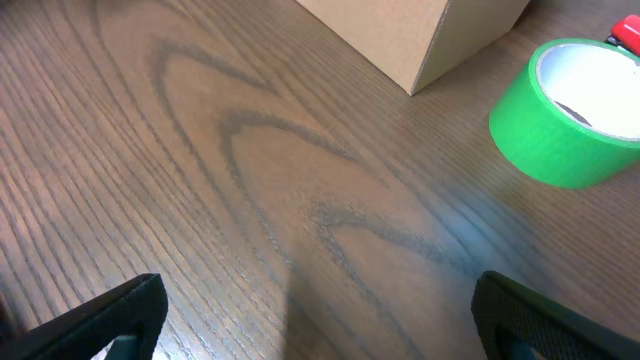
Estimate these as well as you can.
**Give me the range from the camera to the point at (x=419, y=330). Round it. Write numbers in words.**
seventeen centimetres

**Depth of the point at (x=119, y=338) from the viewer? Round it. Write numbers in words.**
eight centimetres

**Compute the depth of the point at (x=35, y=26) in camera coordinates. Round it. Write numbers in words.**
twenty-seven centimetres

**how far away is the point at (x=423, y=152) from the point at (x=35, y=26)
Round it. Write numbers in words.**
thirty-three centimetres

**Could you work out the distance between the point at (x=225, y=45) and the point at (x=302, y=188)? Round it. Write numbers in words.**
fifteen centimetres

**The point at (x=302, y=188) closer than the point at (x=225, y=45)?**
yes

